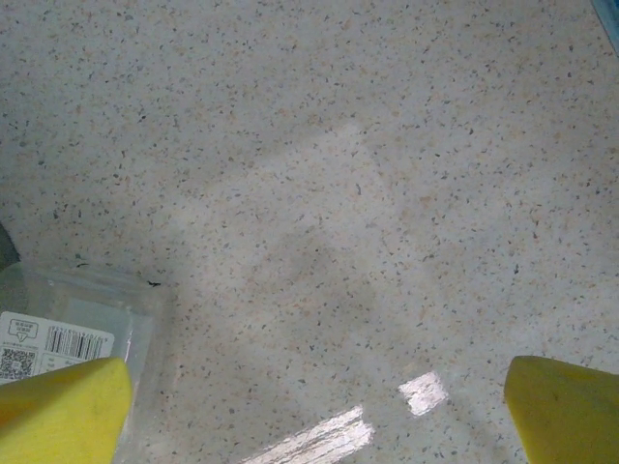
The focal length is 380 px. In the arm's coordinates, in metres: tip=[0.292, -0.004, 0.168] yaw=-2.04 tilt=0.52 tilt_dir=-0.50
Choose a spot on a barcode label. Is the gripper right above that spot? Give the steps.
Barcode label: pixel (57, 324)
Spot straight below the gripper: (311, 303)
Gap right in the image ≈ -0.133 m
Gap up in the image ≈ -0.003 m
Image right, in the arm's axes = (cos(yaw), sin(yaw)) = (cos(-2.04), sin(-2.04)) = (-0.452, -0.892)
Image up, in the arm's axes = (-sin(yaw), cos(yaw)) = (0.892, -0.452)
Move = gap right × image right + gap up × image up = -0.133 × (-0.452, -0.892) + (-0.003) × (0.892, -0.452) = (0.057, 0.120) m
Target = tip + move = (0.292, -0.004) + (0.057, 0.120) = (0.349, 0.116) m
Distance to move = √(0.057² + 0.120²) = 0.133 m
Lined up (within 0.02 m)? 0.133 ≥ 0.02, so no
